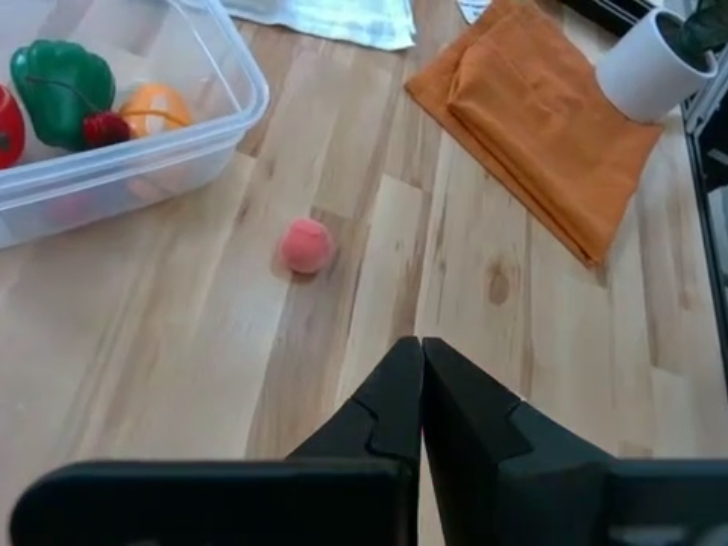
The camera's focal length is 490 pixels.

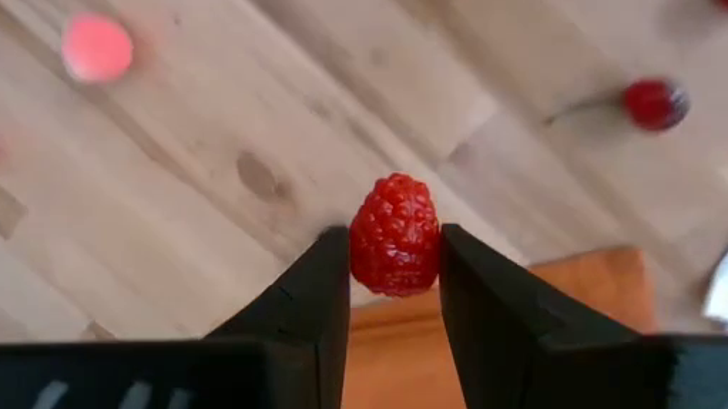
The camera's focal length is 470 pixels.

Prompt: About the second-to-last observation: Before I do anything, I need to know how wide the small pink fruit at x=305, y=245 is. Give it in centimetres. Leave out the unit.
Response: 3.1

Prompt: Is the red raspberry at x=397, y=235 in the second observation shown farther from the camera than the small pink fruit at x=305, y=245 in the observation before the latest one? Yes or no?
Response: no

